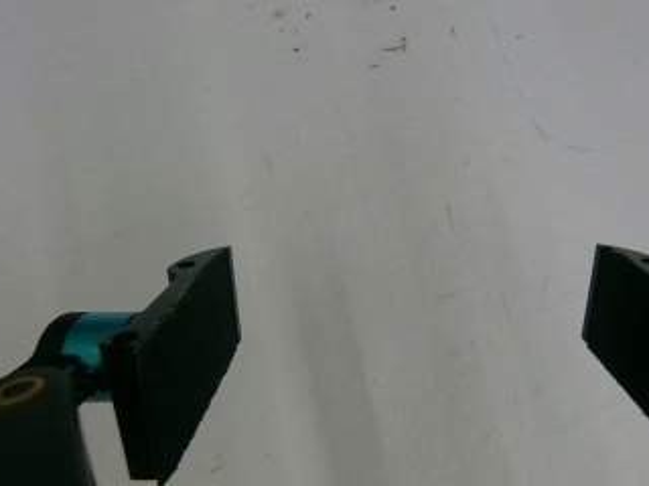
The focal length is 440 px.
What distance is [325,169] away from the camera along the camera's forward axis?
221mm

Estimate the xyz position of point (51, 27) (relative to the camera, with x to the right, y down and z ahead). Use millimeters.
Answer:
(-132, -105, 226)

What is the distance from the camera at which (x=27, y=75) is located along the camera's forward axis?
22.1cm

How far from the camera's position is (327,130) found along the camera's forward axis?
8.85 inches

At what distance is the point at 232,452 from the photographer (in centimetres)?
19.6

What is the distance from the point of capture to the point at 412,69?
23.4 centimetres

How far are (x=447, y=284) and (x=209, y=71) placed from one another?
0.524 feet

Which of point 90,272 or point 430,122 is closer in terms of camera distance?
point 90,272

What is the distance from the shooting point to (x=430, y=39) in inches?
9.36

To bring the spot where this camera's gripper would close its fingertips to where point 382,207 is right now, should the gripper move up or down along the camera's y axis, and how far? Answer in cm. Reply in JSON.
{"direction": "up", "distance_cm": 2.4}

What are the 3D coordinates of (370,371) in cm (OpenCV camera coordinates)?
(2.2, 6.0, 20.5)

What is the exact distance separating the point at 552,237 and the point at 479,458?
116 mm

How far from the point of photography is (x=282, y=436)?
0.20 metres

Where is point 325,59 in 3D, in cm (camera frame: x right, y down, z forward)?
(0.1, -9.6, 23.2)

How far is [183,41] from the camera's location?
0.751 feet

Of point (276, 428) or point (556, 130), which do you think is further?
point (556, 130)

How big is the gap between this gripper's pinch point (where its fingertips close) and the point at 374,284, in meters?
0.10

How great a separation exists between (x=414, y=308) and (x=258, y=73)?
0.14m

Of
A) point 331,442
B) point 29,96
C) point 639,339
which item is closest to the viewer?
point 639,339

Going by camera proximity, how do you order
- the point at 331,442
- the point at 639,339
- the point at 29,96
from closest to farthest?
the point at 639,339, the point at 331,442, the point at 29,96

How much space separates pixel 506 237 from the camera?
22.0cm

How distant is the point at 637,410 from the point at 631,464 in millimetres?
26

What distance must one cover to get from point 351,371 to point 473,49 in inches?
7.29

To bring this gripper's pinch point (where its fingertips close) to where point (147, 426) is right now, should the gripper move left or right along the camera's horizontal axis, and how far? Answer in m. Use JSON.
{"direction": "left", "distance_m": 0.045}

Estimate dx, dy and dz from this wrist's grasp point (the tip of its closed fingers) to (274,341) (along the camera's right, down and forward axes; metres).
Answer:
(-0.041, 0.039, 0.094)

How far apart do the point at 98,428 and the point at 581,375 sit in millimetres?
225

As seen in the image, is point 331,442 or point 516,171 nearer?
point 331,442
